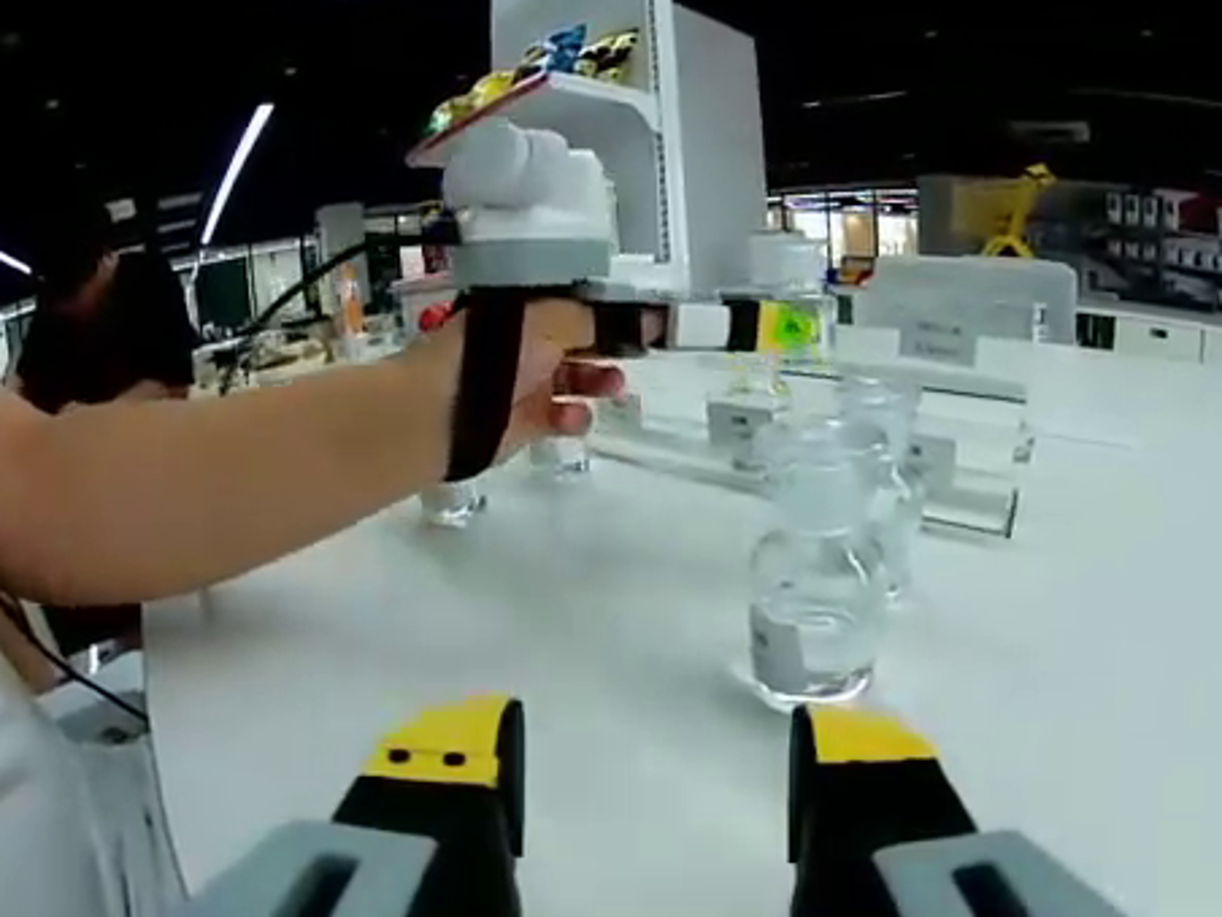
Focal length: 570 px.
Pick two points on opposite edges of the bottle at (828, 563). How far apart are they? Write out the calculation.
Physical size ≈ 4.0 cm
Edge pixels: (752, 563), (880, 563)
Apparent size = 880 - 752 = 128 px
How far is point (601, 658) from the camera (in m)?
0.205
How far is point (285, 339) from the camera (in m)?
1.111
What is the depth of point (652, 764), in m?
0.153
